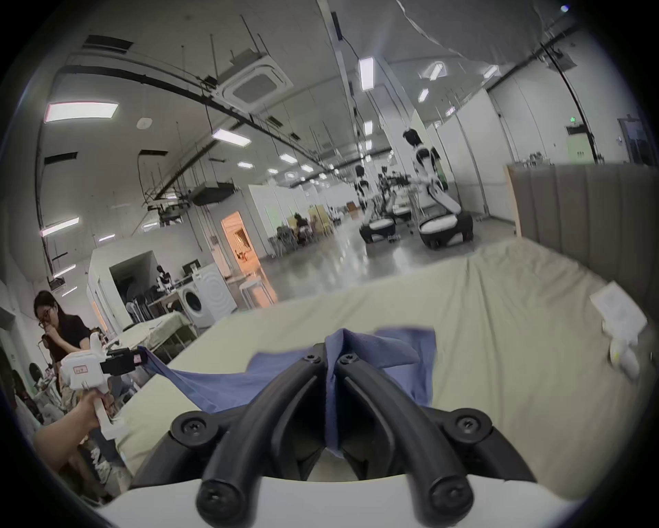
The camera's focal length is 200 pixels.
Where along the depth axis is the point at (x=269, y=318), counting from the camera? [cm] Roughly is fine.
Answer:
97 cm
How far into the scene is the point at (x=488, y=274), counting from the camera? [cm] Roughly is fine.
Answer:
57 cm
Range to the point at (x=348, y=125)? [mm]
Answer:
7314 mm
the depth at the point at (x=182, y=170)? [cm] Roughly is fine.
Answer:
412 cm
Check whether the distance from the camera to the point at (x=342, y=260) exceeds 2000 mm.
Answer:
yep
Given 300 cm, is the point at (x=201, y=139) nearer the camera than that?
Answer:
nope
